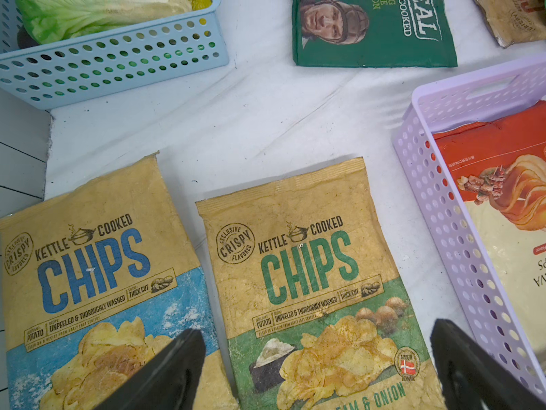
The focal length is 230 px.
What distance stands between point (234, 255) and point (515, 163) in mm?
373

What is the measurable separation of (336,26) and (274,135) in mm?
190

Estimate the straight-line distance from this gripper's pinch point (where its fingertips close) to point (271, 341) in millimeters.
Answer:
180

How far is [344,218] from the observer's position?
0.891ft

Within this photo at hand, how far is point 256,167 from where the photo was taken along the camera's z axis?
1.012 ft

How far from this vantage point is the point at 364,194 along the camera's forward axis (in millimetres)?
277

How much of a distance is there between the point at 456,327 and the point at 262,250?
211 mm

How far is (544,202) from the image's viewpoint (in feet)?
0.816

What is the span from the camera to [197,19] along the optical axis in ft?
0.919

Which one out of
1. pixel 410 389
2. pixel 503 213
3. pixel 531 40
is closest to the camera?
pixel 410 389

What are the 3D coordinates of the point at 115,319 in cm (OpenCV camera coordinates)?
(-16.6, 11.5, 26.9)

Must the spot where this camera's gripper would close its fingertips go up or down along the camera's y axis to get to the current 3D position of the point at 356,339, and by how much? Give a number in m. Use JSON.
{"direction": "down", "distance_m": 0.087}

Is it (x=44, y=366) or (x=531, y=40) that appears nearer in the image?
(x=44, y=366)

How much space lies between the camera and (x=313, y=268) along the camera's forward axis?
0.856 feet

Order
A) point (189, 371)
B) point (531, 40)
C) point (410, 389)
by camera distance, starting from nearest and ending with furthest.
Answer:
1. point (189, 371)
2. point (410, 389)
3. point (531, 40)

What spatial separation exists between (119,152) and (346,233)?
310 millimetres

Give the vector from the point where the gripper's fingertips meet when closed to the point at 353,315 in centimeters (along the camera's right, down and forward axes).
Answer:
(7.8, 6.4, 15.1)

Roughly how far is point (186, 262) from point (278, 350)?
5.36 inches

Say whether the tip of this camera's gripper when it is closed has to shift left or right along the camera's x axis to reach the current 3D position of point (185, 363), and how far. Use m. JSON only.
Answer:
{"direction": "left", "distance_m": 0.043}

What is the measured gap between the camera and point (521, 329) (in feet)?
0.556

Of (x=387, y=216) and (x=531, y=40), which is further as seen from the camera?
(x=531, y=40)

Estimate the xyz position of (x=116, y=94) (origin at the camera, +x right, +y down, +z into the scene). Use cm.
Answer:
(-21.7, -14.5, 35.2)

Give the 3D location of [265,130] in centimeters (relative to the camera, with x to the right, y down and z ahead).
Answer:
(-0.8, -9.6, 32.0)

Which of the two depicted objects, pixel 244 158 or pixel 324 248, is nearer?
pixel 324 248

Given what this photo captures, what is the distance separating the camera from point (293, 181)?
29.3 cm

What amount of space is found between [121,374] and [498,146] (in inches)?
20.02

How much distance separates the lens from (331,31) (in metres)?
0.337
